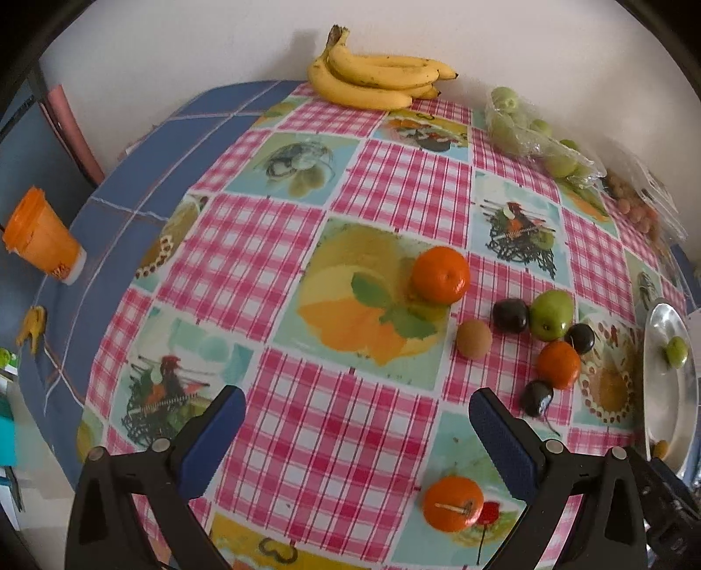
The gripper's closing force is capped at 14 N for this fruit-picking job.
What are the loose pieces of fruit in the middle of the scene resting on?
A table with a patterned tablecloth
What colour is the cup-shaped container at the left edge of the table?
The container is orange.
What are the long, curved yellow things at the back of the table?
A bunch of bananas
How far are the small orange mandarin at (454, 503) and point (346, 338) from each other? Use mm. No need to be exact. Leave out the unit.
127
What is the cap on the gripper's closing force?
14 N
